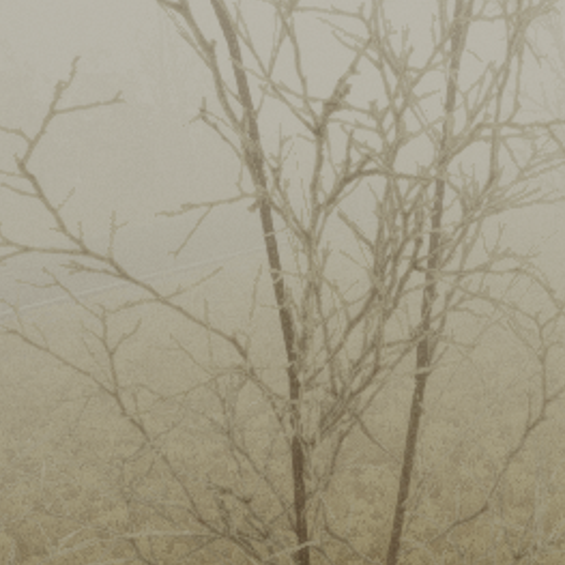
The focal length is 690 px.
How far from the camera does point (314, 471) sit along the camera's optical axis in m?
6.03

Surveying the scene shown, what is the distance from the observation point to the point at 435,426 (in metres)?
12.8

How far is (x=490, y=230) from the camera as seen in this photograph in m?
28.0

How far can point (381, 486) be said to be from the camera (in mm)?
11579

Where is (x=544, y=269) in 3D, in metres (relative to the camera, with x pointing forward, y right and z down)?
(21.85, 8.77, -0.43)

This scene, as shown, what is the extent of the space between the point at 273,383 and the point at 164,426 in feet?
8.75

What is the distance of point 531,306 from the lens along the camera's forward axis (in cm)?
1855

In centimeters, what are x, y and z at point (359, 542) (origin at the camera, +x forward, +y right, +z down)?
(1017, 120, 399)

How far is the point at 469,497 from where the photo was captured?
10685 millimetres

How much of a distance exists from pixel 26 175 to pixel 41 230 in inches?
1148

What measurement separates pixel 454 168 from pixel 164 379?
3189cm

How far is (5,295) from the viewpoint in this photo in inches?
932

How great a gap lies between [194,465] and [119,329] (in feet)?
24.1

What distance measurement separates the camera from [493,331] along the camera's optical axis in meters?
17.9

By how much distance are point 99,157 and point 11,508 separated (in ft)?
87.2

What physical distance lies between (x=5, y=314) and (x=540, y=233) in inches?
746
